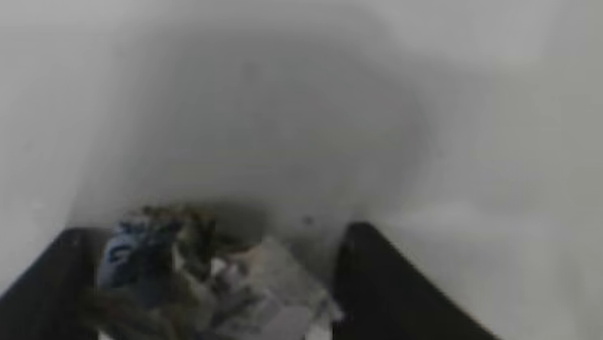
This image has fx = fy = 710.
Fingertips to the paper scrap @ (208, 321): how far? About 23 mm.
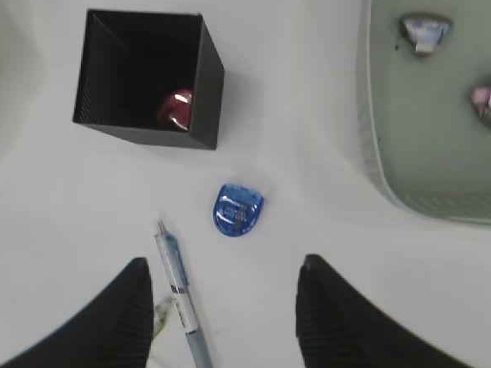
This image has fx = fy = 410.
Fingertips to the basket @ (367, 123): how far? About 169 mm.
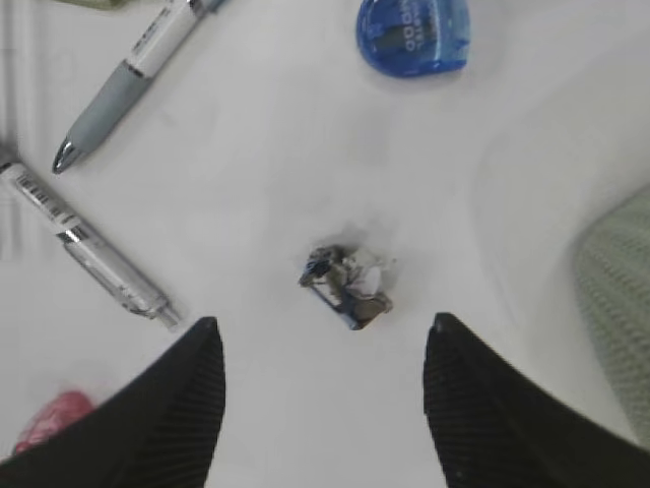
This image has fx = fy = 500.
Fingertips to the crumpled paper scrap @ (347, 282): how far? About 78 mm.
